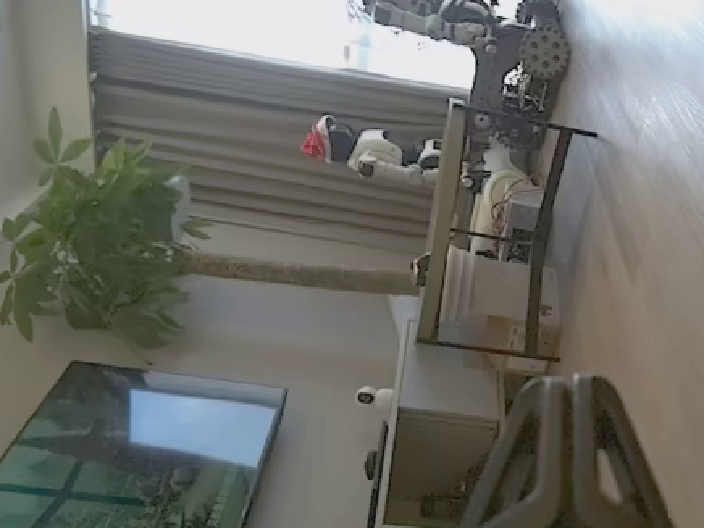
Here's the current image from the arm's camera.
What is the distance between the camera and pixel column 63, row 462?
2.7 m

What is the distance between the camera and pixel column 301, row 212?
4.0 m

What is the distance between the camera and pixel column 669, row 352?
1.4 m

What is the distance between the camera and pixel column 504, row 105?
3.3 m

What is the distance between the camera and pixel column 698, row 459?
1.2 m

What is the distance between the camera and pixel column 146, row 2?
4.1 m

